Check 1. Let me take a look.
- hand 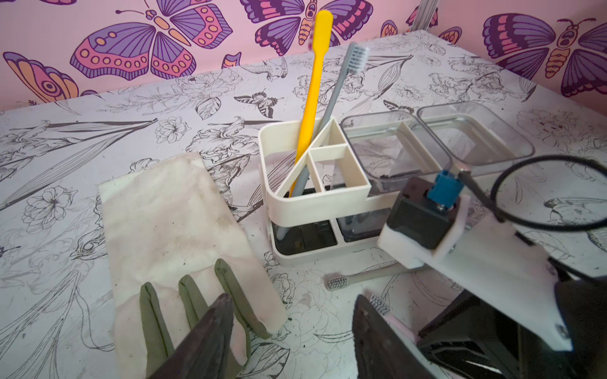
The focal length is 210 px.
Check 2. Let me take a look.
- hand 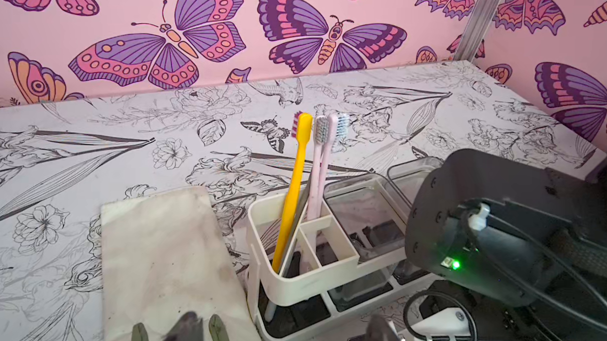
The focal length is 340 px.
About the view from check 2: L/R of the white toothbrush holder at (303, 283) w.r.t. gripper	Right
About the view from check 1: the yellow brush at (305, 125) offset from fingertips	0.010 m to the right; 0.049 m up; 0.126 m forward
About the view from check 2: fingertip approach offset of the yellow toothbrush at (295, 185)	0.189 m
